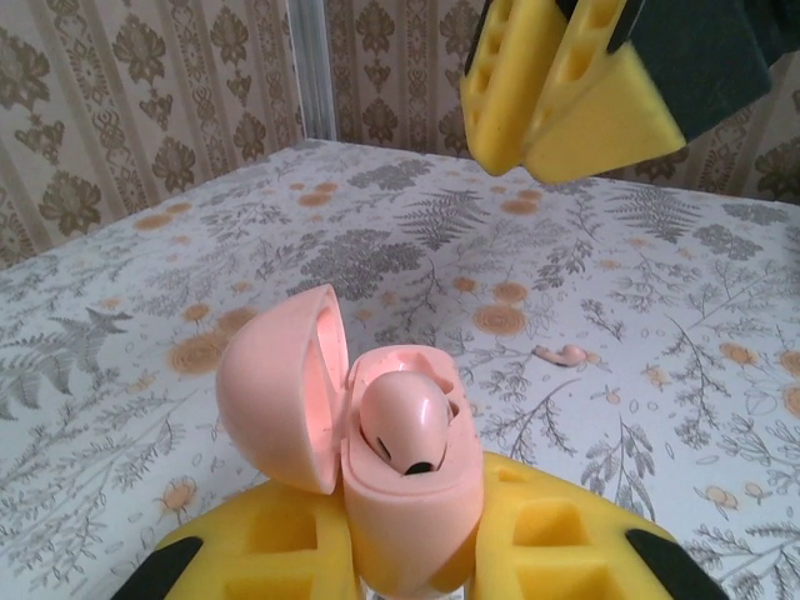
Q: In standard pixel coordinates, does the earbud at (404, 411) have a smaller x-coordinate than the lid?
A: no
Q: From the camera's spot, on which side of the lid should I tell someone to look for the earbud at (404, 411), right or left?
A: right
